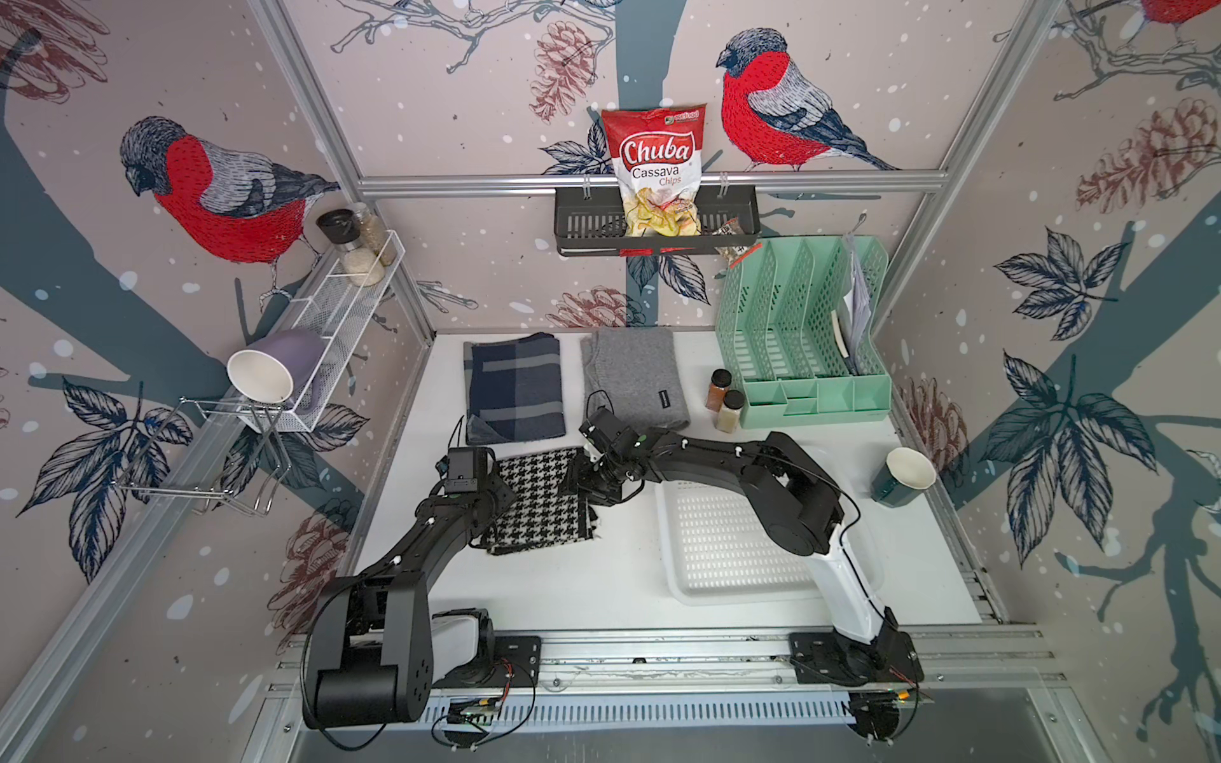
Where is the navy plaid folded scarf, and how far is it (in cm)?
(513, 386), 109.4 cm
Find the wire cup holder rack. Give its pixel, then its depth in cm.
(233, 451), 68.5 cm
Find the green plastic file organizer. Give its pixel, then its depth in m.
(795, 319), 1.113 m
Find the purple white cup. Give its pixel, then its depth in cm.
(273, 367), 61.5 cm
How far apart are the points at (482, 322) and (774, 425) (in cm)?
80.4
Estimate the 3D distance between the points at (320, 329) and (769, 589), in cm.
91.4
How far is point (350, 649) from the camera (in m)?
0.436
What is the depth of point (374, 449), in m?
1.042
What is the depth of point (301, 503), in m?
0.821
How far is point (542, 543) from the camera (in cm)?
85.9
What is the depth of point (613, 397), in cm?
104.5
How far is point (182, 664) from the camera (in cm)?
59.7
